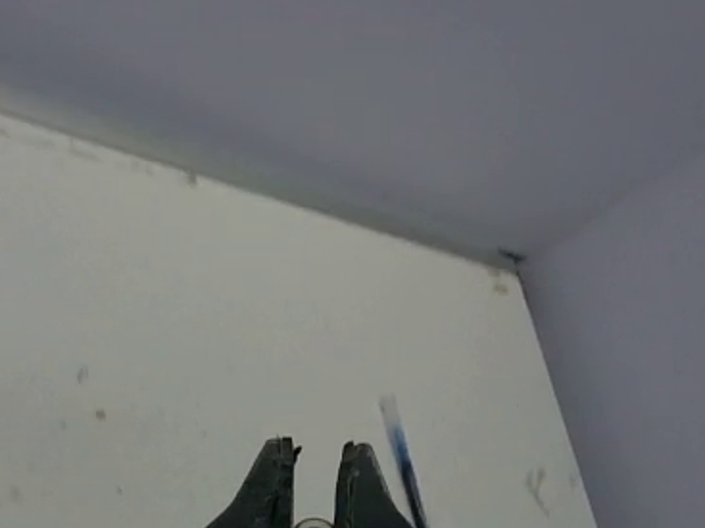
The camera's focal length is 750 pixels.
Identify the one closer to the camera: the surface at column 95, row 194 or the surface at column 659, row 217.
A) the surface at column 659, row 217 B) the surface at column 95, row 194
-> B
Depth to the surface at column 598, row 160, please.
A) 414mm B) 785mm C) 218mm
-> B
From the camera's point of view, is the surface at column 621, row 333 more than 2000mm away?
A) Yes B) No
-> B
The surface at column 656, row 373 or the surface at column 615, row 43: which one is farther away from the camera?
A) the surface at column 615, row 43 B) the surface at column 656, row 373
-> B
